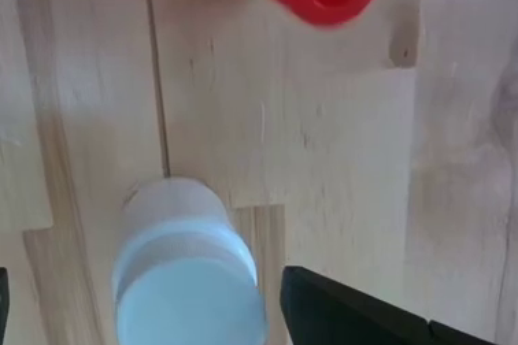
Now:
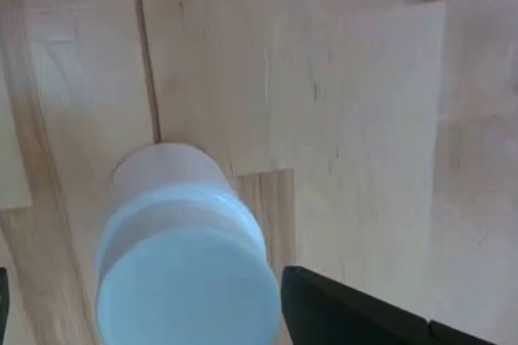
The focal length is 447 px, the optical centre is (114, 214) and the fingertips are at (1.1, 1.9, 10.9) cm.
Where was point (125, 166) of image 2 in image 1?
[138, 197]
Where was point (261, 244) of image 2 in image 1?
[253, 272]
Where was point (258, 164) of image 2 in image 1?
[253, 199]
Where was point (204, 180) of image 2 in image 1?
[207, 214]
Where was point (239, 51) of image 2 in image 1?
[240, 101]
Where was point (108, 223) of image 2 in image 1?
[124, 248]
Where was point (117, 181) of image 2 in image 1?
[131, 210]
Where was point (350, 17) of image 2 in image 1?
[335, 77]
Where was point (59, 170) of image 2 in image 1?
[78, 196]
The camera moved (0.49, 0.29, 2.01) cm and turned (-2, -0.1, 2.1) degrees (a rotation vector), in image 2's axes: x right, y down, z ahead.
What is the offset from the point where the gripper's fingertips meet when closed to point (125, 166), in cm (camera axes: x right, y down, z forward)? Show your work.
Same point in image 1: (138, 197)
Lens distortion: small
Without the rotation = (138, 197) rotated by (2, 0.1, -2.1) degrees = (138, 180)
Parallax in y = 180 - 166 = 14 px
Pixels from centre = 180 - 214 = -34 px
Depth = (focal length * move down - pixels from centre * move ahead) / parallax = (447 * 0.29 - (-34) * 2.01) / 14 = (129.63 - (-68.34)) / 14 = 197.97 / 14 = 14.1 cm
Right of the camera = (x - centre x) * depth / focal length = (125 - 114) * 14.1 / 447 = 0.3 cm
Down from the camera = (y - centre y) * depth / focal length = (166 - 214) * 14.1 / 447 = -1.5 cm
Offset = (right, down, depth) - fingertips = (0.3, -1.5, 14.1) - (1.1, 1.9, 10.9) = (-0.8, -3.4, 3.2) cm
Between the fingers? no
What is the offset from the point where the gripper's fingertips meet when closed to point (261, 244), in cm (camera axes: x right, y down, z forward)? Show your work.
Same point in image 1: (253, 272)
Lens distortion: small
Without the rotation = (253, 272) rotated by (2, 0.1, -2.1) degrees = (255, 251)
Parallax in y = 251 - 244 = 7 px, too small to triangulate
Estimated depth: about 9.5 cm
Right of the camera = (x - centre x) * depth / focal length = (261 - 114) * 9.5 / 447 = 3.1 cm
Down from the camera = (y - centre y) * depth / focal length = (244 - 214) * 9.5 / 447 = 0.6 cm
Offset = (right, down, depth) - fingertips = (3.1, 0.6, 9.5) - (1.1, 1.9, 10.9) = (2.0, -1.3, -1.4) cm
Between the fingers? maybe
